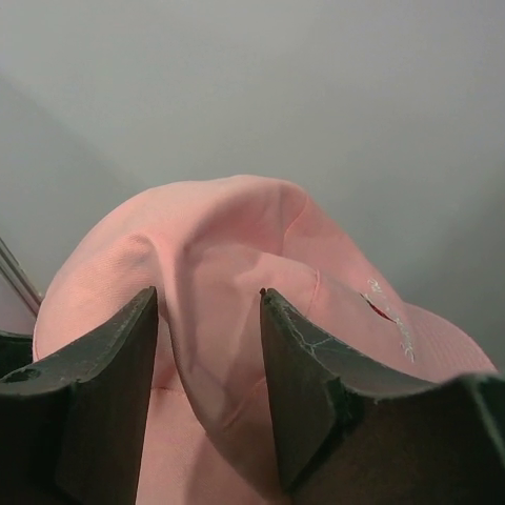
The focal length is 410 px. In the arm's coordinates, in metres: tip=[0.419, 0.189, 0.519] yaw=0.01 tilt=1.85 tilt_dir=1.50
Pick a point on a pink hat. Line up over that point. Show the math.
Pink hat: pixel (211, 242)
Where the gripper would land: (208, 300)
Offset right in the image ≈ 0.006 m
Offset up in the image ≈ 0.014 m
Image right, in the arm's axes = (cos(yaw), sin(yaw)) = (cos(0.01), sin(0.01)) = (1.000, 0.010)
Image up, in the arm's axes = (-sin(yaw), cos(yaw)) = (-0.010, 1.000)
Move = offset right * image right + offset up * image up = 0.006 * (1.000, 0.010) + 0.014 * (-0.010, 1.000) = (0.006, 0.014) m
Target = tip + move = (0.419, 0.189) + (0.006, 0.014) = (0.425, 0.203) m
Distance to move = sqrt(0.006^2 + 0.014^2) = 0.015 m
Lined up to begin with (within 0.02 m)? 0.015 < 0.02, so yes
